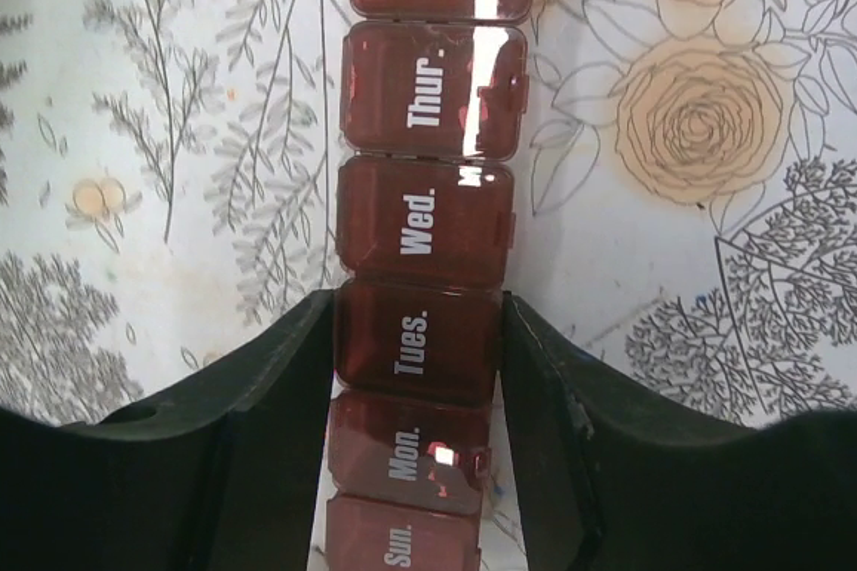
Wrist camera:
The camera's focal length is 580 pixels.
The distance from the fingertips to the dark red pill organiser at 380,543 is 2.3in.
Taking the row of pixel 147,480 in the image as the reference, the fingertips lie above it.
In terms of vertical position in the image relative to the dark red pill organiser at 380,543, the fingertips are further up.
